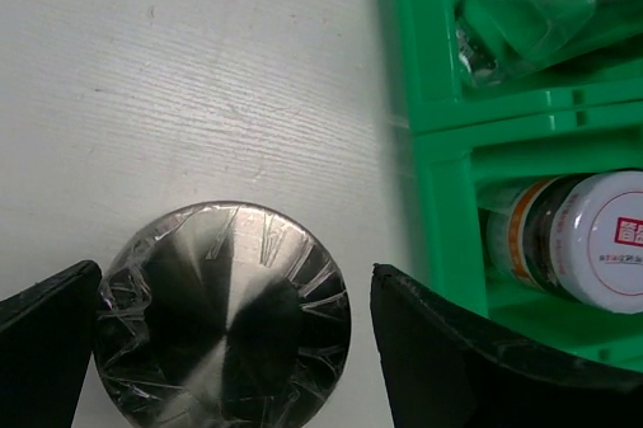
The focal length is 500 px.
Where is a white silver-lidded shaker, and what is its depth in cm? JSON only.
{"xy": [221, 344], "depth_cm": 12.7}
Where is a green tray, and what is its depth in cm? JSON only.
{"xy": [414, 61], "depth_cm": 26.2}
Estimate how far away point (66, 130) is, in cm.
26.9
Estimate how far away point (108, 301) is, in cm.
12.5
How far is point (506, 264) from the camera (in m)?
0.250
